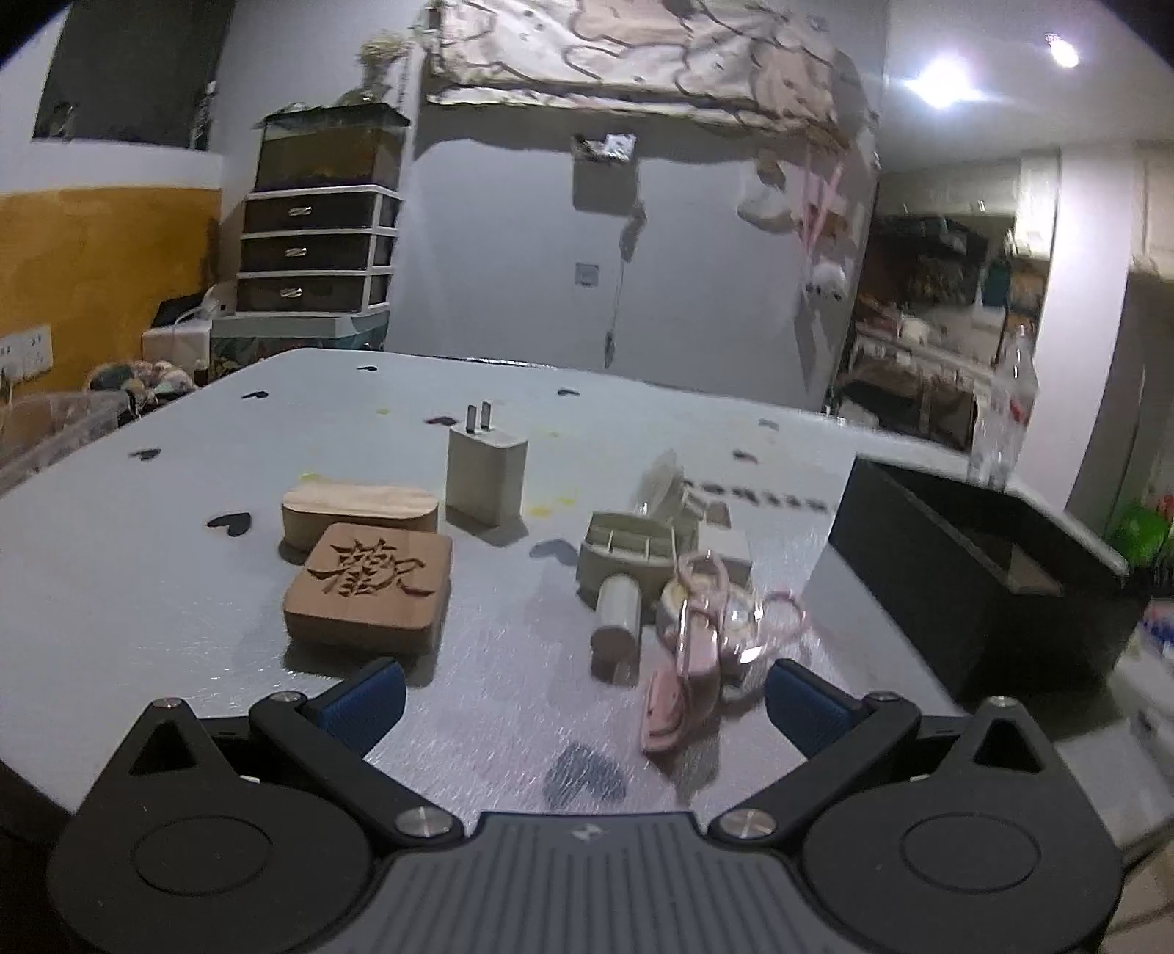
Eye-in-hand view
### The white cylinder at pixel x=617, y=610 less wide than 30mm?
Yes.

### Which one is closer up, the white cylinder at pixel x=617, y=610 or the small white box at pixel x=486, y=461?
The white cylinder.

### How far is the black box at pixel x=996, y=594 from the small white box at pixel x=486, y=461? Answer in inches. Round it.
About 11in.

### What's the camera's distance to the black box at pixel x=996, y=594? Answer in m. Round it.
About 0.20m.

